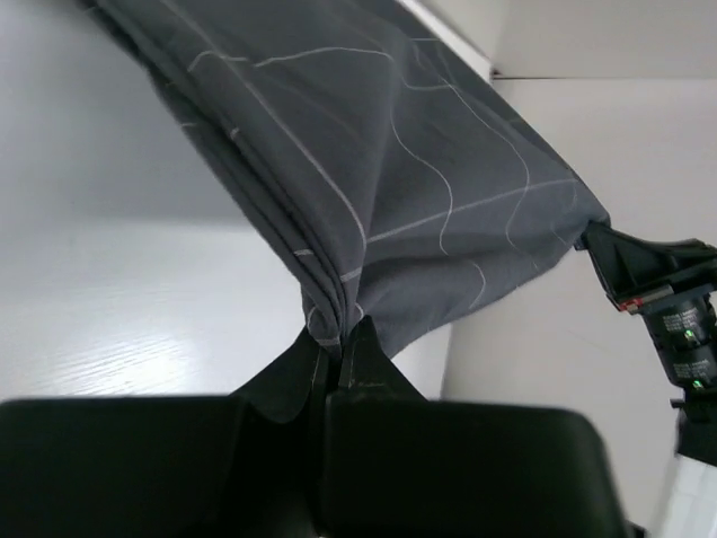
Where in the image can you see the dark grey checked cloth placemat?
[381,167]

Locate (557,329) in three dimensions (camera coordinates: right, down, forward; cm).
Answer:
(39.8, 12.2, 88.2)

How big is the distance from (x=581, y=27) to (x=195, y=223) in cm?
58.6

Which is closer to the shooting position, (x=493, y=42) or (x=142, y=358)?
(x=142, y=358)

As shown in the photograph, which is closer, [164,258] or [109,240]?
[109,240]

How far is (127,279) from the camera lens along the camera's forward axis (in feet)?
1.143

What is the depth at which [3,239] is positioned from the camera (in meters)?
0.277

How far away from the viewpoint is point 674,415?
775 mm

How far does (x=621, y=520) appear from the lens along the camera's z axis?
3.0 centimetres

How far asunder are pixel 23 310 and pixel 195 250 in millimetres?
136

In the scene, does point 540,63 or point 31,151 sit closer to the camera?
point 31,151

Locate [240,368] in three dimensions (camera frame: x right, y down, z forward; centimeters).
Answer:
(-12.2, 10.3, 45.8)

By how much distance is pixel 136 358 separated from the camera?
36.7 cm

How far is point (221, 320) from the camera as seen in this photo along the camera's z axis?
428mm

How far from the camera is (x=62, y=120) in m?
0.291

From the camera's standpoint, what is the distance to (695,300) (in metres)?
0.433

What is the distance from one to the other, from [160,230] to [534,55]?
0.699 meters

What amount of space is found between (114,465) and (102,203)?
342 millimetres
